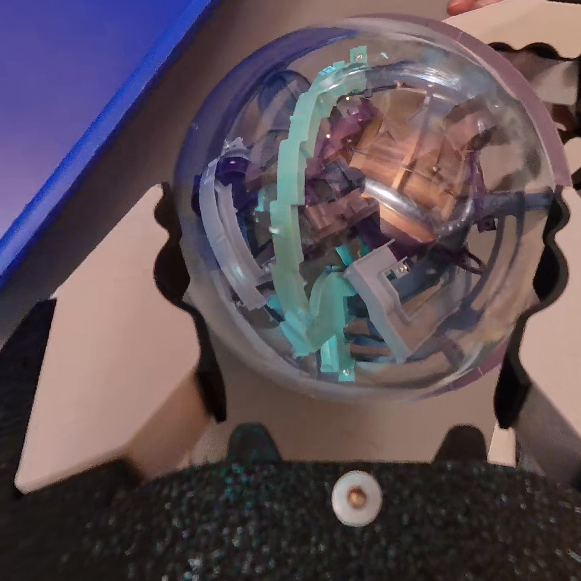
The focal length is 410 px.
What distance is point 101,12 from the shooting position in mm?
210

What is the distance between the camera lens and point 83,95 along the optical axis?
210mm

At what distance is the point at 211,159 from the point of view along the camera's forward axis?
5.18 inches

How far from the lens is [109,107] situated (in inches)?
4.87

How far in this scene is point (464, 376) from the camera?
13.9 centimetres

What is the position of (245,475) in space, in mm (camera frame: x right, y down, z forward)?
(-5, 23, 59)

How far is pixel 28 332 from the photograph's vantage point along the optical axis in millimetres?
88

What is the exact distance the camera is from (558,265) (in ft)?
0.28

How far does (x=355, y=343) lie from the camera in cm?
13.0

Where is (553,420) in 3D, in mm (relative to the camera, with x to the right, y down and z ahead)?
(41, 20, 62)

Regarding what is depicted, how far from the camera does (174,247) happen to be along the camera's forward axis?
0.357 ft
